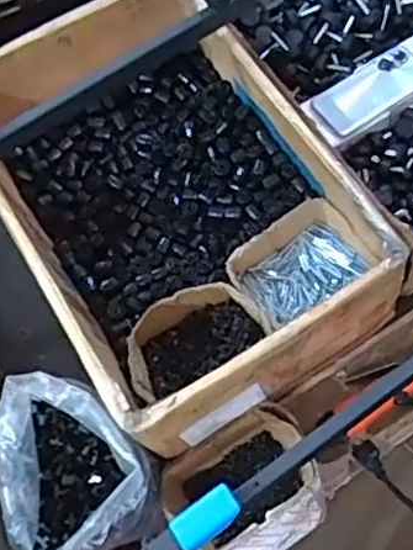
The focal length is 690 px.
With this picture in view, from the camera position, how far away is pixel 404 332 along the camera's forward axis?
88.0cm

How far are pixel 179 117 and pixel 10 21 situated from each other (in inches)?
46.85

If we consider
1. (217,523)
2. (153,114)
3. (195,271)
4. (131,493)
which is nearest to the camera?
(217,523)

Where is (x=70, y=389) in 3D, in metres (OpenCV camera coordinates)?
(-0.137, 0.118, 0.743)

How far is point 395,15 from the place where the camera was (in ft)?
3.188

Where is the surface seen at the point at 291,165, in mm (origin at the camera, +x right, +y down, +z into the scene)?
(112, -143, 889)

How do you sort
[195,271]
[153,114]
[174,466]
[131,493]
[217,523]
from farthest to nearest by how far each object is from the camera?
1. [153,114]
2. [195,271]
3. [174,466]
4. [131,493]
5. [217,523]

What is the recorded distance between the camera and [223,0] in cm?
81.4

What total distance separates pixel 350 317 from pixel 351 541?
0.855 meters

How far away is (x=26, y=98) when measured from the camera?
94.1cm

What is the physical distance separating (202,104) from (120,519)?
55.3 cm

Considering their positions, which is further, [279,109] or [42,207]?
[42,207]

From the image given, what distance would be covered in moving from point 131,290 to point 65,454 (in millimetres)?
230

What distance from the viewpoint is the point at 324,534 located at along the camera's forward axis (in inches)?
55.75

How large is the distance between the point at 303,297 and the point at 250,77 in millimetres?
283

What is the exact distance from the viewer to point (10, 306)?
3.493ft

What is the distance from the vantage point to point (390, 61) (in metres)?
0.910

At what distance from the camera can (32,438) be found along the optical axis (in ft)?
2.471

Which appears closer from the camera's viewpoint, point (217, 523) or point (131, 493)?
point (217, 523)

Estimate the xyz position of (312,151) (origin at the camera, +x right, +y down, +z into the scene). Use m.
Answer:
(0.124, -0.145, 0.792)

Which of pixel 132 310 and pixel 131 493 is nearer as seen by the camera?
pixel 131 493

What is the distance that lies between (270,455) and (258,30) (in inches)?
23.47

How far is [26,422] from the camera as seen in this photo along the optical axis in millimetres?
740
